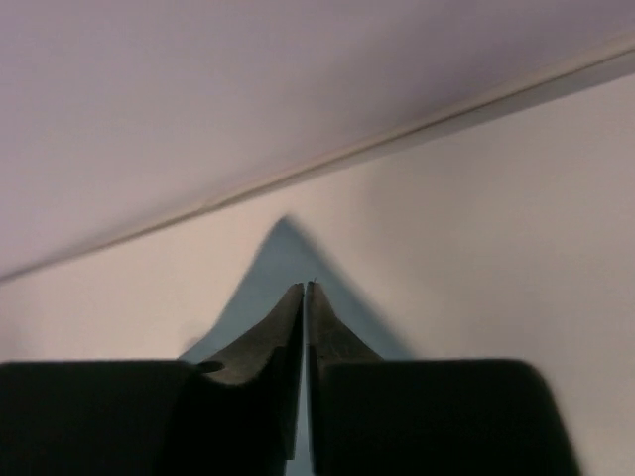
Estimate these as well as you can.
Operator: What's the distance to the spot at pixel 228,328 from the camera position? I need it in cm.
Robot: 28.2 cm
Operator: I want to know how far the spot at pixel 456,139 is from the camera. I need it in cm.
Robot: 18.5 cm
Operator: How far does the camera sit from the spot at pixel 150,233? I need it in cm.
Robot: 35.8 cm
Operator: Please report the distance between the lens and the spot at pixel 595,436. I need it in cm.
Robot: 14.7 cm
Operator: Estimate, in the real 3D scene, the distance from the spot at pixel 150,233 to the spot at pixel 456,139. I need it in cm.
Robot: 28.3 cm
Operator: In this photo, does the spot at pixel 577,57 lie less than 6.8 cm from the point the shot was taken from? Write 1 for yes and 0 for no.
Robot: 0
